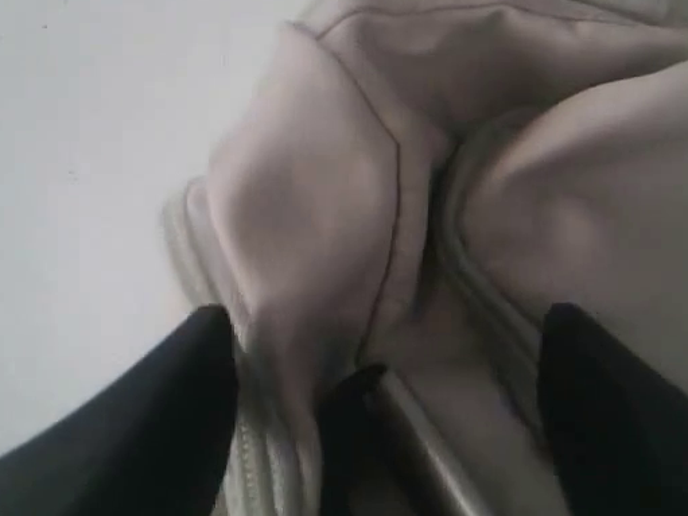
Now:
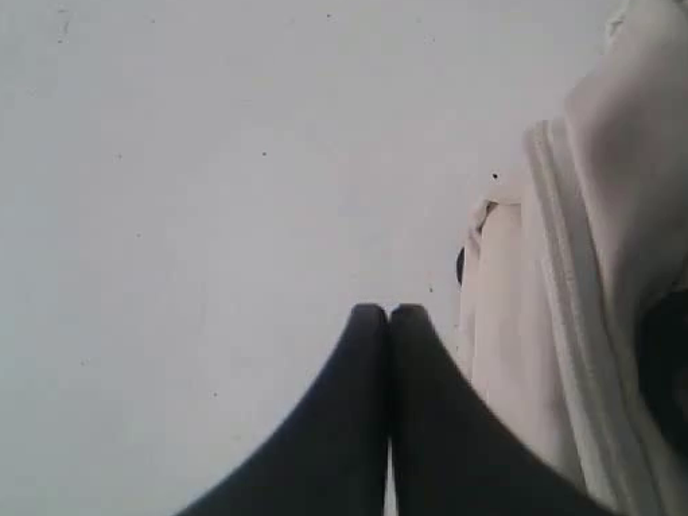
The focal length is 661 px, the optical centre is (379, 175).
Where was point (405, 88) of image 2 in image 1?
[152, 105]
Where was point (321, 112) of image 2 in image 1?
[54, 143]
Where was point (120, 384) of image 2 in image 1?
out of view
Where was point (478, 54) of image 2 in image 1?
[230, 60]
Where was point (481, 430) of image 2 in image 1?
on the gripper
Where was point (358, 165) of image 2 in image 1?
[105, 198]
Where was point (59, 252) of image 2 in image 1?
out of view
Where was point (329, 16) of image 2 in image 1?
[52, 30]
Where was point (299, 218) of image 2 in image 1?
[39, 270]
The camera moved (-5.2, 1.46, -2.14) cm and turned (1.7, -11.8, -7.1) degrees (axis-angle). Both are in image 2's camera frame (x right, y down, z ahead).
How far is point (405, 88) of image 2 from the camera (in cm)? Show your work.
Match in image 1: (152, 105)
Lens distortion: small
With the camera's turn undone = (152, 105) rotated by (-1.7, 11.8, 7.1) degrees = (305, 110)
Disparity in x = 305 - 405 = -100 px
Pixels from centre = 305 - 379 = -74 px
Depth = (focal length * move right - pixels from centre * move ahead) / disparity = (661 * (-5.2) - (-74) * (-2.14)) / (-100) = (-3437.2 - 158.36) / (-100) = -3595.56 / (-100) = 36.0 cm
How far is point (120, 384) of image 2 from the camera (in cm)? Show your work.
Match in image 1: out of view, so can't triangulate
Estimated depth ≈ 34.2 cm
